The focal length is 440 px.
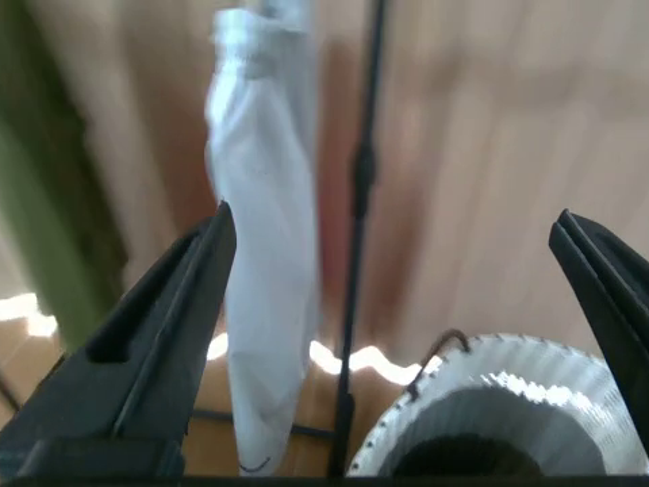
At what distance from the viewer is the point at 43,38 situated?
2.331 feet

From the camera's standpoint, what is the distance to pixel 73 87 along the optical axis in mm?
776

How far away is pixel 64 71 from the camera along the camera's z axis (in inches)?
29.79

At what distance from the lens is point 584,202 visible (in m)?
0.771

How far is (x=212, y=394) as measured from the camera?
3.613 ft
